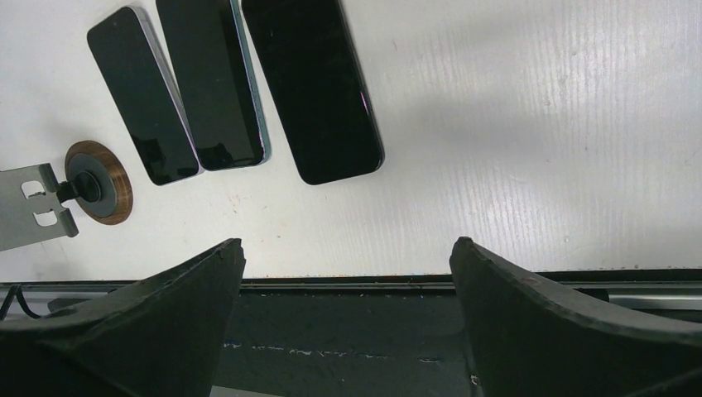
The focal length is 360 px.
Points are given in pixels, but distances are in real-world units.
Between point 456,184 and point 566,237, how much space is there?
0.080m

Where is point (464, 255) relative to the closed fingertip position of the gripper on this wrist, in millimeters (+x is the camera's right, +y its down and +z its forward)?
(44, 2, -16)

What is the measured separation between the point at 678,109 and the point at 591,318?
0.196 meters

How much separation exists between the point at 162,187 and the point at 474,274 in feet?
1.089

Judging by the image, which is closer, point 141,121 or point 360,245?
point 360,245

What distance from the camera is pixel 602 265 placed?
0.233 metres

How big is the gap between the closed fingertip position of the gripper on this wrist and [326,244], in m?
0.160

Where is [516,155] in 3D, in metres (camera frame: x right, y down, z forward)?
(0.107, -0.030, 0.230)

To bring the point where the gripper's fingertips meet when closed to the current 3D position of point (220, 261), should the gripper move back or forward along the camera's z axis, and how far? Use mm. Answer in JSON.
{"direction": "back", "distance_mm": 26}

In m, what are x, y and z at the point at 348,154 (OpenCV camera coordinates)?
(-0.002, -0.036, 0.266)

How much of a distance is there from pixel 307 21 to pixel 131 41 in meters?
0.170

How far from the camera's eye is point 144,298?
8.3 centimetres

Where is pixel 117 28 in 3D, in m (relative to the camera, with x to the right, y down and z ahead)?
(-0.201, -0.149, 0.304)

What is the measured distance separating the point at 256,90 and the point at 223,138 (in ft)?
0.167

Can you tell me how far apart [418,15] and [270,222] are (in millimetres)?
203

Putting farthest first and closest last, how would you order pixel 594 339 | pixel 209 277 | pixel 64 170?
1. pixel 64 170
2. pixel 209 277
3. pixel 594 339

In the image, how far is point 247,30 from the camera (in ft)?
0.884

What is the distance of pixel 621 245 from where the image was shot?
0.739 ft

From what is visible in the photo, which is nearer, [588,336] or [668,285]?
[588,336]

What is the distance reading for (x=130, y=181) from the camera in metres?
0.371

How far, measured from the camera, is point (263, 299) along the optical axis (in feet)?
1.178

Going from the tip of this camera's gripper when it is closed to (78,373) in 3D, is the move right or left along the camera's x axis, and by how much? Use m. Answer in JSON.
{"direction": "left", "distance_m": 0.044}

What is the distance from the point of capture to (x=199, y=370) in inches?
4.17

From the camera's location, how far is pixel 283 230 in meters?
0.319

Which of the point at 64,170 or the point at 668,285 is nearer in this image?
the point at 668,285

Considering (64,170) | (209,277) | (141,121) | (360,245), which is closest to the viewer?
(209,277)

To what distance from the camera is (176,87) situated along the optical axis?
1.017 feet
